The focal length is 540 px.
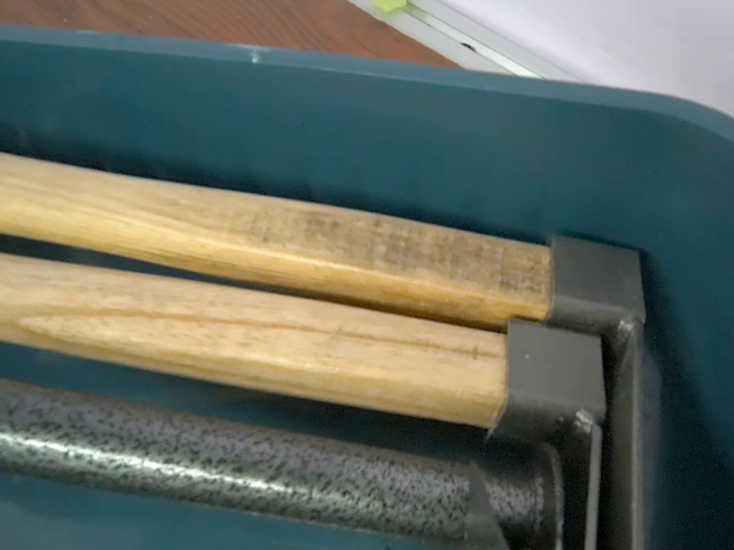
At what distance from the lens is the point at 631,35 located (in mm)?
240

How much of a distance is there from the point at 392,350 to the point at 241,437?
1.82 inches

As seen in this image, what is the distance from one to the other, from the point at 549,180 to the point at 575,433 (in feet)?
0.26

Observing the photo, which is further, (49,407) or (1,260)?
(1,260)

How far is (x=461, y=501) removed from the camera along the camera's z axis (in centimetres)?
12.9

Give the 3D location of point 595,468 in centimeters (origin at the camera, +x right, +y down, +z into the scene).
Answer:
(6.0, 4.7, 12.8)

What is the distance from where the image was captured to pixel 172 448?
0.469ft

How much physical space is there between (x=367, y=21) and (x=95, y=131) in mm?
168

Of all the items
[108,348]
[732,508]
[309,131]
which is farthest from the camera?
[309,131]

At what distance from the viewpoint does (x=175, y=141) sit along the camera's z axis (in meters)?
0.22

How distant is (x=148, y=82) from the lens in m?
0.20

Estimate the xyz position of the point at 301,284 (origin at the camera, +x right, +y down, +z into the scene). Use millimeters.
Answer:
(-19, 4, 175)

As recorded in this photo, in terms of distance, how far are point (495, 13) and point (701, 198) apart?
0.595ft

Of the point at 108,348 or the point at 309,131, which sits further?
the point at 309,131

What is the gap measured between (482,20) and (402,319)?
20.9 centimetres

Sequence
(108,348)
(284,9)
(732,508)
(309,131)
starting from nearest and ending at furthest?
(732,508) < (108,348) < (309,131) < (284,9)

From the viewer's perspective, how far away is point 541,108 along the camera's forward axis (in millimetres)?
161

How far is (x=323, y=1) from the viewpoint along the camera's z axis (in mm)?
345

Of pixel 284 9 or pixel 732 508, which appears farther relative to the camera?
pixel 284 9

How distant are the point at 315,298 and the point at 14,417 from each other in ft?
0.27

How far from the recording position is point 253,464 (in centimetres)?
13.9

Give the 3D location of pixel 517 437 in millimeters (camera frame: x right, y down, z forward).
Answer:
(45, 44, 147)

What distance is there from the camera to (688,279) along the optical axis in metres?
0.16
